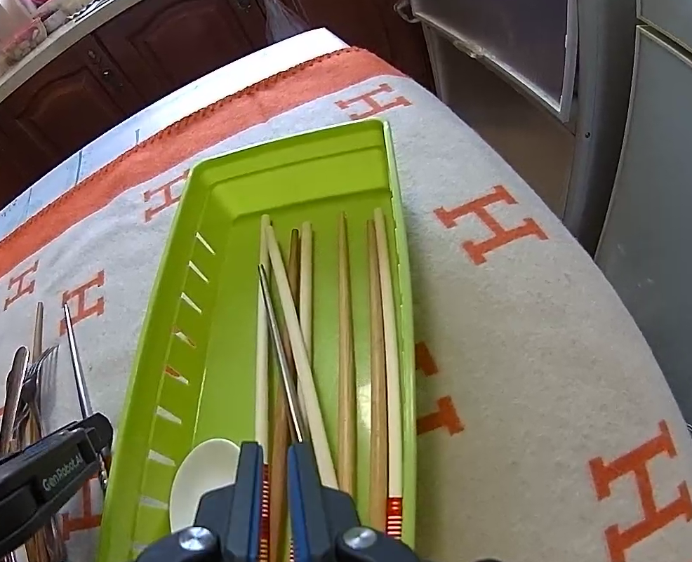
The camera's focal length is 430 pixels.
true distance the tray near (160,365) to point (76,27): 989 mm
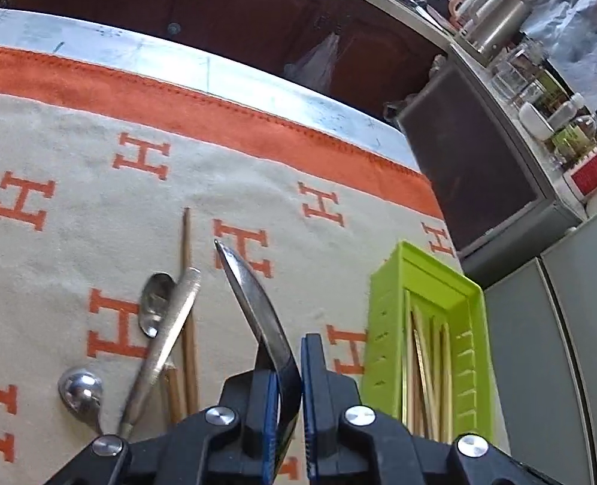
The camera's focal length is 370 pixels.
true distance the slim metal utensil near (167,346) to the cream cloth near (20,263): 113 mm
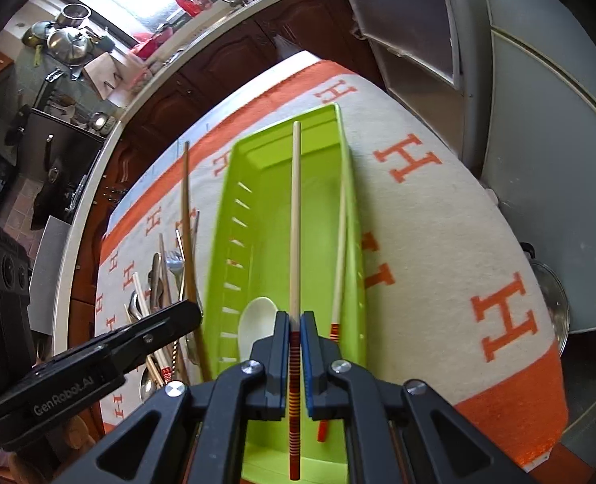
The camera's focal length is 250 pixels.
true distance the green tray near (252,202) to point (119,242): 393 mm
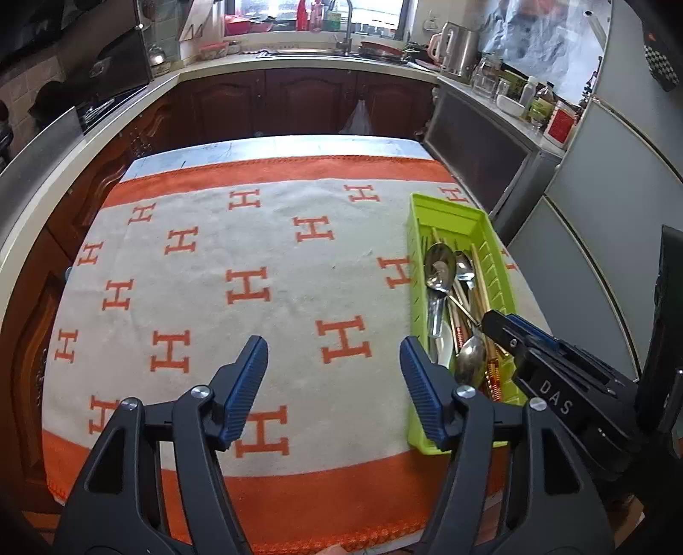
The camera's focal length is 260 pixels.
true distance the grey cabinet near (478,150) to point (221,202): 843 mm
